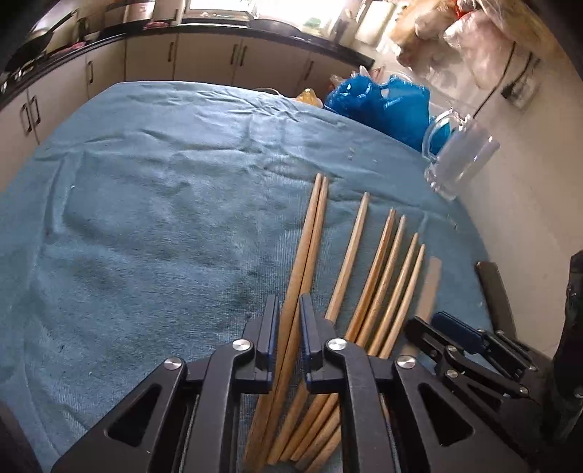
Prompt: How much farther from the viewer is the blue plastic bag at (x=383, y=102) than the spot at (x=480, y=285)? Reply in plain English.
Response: I'd say 258 mm.

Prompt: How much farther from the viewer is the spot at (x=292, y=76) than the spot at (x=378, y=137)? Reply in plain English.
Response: I'd say 624 mm.

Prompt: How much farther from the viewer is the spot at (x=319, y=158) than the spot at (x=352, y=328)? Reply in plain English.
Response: I'd say 99 mm.

